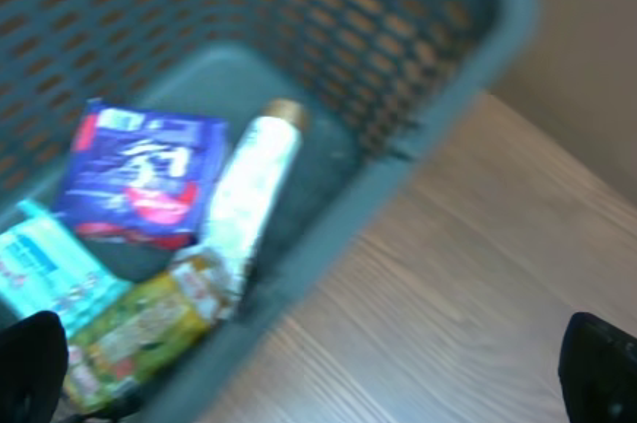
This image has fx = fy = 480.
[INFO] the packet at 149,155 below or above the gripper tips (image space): above
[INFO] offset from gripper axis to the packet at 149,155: 5.3 inches to the left / 3.8 inches down
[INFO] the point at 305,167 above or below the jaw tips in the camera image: above
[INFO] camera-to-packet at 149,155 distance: 16.2 inches
